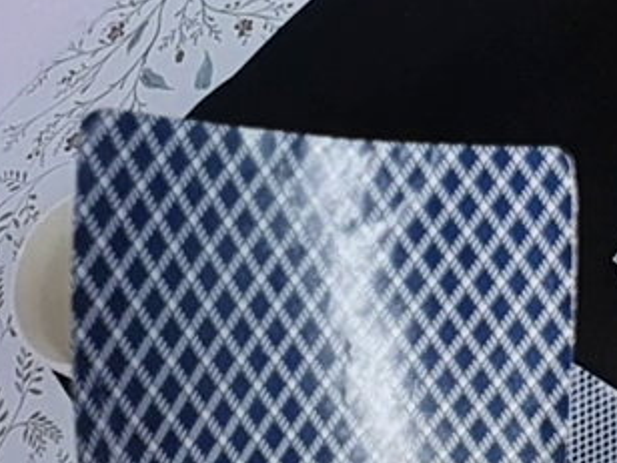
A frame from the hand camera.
Query: So how far away from us is the spot at (387,421) in this picture?
(A) 4 cm
(B) 8 cm
(C) 17 cm
Result: B
Query: So how far away from us is the spot at (267,37) in this picture?
(A) 30 cm
(B) 43 cm
Result: B
Query: So how far away from us is the spot at (141,339) in this picture?
(A) 5 cm
(B) 3 cm
(C) 7 cm
(D) 11 cm
Result: C
Query: So how far away from us is the spot at (533,273) in this picture?
(A) 8 cm
(B) 4 cm
Result: A
Query: So how far away from us is the spot at (129,301) in this picture?
(A) 7 cm
(B) 5 cm
Result: A
